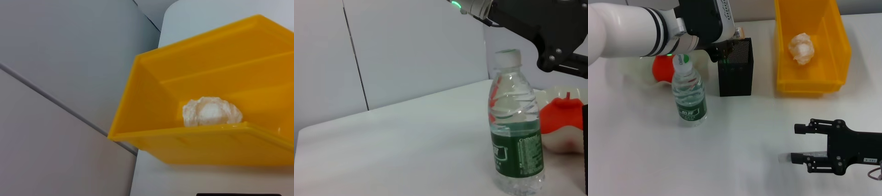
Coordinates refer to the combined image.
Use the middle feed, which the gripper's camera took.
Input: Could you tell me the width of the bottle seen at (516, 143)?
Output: 5.9 cm
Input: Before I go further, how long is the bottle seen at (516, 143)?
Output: 18.1 cm
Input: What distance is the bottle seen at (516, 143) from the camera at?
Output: 36.9 cm
